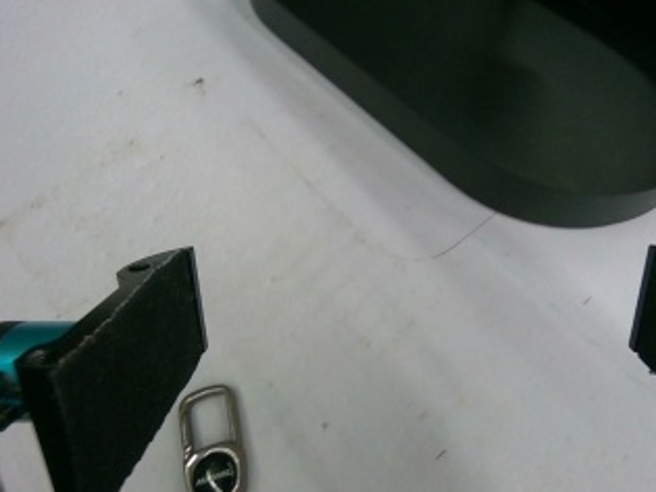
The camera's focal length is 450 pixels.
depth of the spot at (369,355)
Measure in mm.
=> approximately 183 millimetres
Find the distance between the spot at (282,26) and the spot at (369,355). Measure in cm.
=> approximately 18 centimetres
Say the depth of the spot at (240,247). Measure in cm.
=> approximately 21 centimetres
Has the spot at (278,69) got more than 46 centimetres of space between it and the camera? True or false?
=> false
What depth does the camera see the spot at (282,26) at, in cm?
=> approximately 25 centimetres
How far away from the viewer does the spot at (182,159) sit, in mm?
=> approximately 231 millimetres
